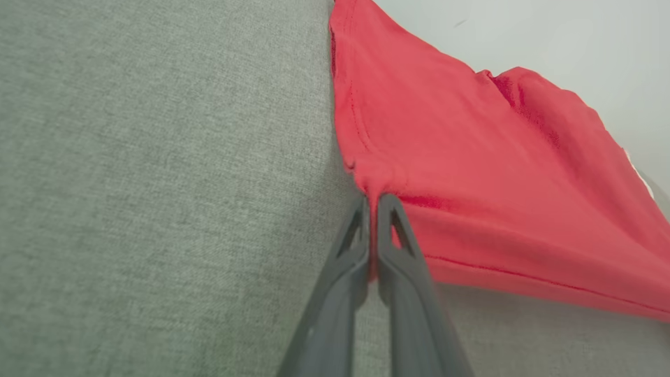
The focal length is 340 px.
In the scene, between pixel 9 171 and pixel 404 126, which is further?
pixel 404 126

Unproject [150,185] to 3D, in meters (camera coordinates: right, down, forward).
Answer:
(-0.071, -0.001, 0.139)

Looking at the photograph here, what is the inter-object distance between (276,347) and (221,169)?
78mm

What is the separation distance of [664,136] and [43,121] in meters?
0.973

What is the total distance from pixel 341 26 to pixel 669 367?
0.371 meters

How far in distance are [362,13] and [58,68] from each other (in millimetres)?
228

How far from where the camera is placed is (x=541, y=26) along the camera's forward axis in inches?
19.82

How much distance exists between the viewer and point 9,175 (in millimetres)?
122

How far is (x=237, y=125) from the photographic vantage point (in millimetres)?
171

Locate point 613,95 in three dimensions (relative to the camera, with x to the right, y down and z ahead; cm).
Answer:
(52.6, -17.7, 58.4)

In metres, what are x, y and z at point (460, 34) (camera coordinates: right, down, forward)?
(0.199, -0.244, 0.522)

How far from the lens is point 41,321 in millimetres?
106

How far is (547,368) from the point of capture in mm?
172

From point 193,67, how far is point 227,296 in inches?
4.67

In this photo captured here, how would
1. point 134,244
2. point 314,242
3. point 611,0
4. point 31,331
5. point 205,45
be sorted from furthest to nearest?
point 611,0 > point 205,45 > point 314,242 > point 134,244 > point 31,331

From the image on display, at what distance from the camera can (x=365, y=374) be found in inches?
5.12

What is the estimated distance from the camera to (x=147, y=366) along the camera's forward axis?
0.361ft

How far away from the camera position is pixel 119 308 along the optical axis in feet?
0.376

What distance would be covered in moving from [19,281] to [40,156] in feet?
0.150

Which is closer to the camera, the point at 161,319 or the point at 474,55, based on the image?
the point at 161,319

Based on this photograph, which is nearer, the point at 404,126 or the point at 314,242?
the point at 314,242

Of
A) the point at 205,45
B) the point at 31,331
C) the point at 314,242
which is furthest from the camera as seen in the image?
the point at 205,45

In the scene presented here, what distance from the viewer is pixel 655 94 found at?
57.8cm
